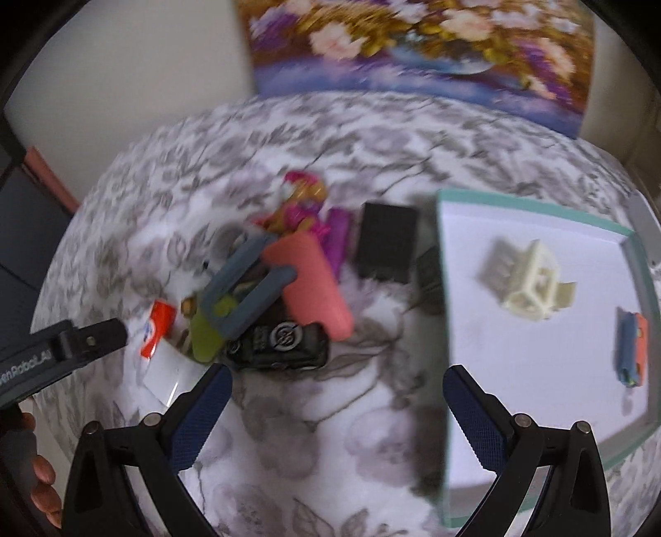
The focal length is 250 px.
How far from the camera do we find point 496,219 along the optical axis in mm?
186

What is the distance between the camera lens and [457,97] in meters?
0.281

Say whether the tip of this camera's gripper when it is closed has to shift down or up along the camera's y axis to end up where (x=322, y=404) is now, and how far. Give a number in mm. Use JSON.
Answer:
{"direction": "down", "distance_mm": 37}

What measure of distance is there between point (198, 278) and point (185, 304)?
3.8 cm

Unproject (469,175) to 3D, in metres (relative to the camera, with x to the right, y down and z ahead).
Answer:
(0.138, -0.118, 0.214)

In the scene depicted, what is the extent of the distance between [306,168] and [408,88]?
0.247 metres

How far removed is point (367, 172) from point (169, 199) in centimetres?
25.5

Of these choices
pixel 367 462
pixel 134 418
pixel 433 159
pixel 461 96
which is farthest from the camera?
pixel 461 96

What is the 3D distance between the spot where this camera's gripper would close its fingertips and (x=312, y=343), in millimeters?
25

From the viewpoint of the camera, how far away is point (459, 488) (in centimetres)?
11.5

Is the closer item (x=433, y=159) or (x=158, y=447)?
(x=158, y=447)

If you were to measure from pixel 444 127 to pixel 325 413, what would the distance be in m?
0.338

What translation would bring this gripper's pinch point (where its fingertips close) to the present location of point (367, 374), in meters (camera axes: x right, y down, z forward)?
(0.020, 0.017, 0.029)

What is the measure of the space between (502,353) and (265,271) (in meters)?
0.168

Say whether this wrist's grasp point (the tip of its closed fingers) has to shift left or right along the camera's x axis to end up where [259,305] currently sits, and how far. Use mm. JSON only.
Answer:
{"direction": "left", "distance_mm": 47}

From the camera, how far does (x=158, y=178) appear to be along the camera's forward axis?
0.997 ft

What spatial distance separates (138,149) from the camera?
1.316 ft

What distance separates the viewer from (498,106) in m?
0.265

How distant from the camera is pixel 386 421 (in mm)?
144

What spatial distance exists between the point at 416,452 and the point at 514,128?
42.2cm

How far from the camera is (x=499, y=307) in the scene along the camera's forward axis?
0.519ft

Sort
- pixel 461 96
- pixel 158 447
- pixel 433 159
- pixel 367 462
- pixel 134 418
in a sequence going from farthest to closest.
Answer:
pixel 461 96 > pixel 433 159 > pixel 134 418 > pixel 367 462 > pixel 158 447

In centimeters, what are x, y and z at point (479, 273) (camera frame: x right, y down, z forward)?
(11.0, -1.3, 17.1)

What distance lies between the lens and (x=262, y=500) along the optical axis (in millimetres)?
128

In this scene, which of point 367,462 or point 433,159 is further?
point 433,159

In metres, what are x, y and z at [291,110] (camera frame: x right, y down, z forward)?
(-0.067, -0.278, 0.314)

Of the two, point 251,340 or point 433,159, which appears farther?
point 433,159
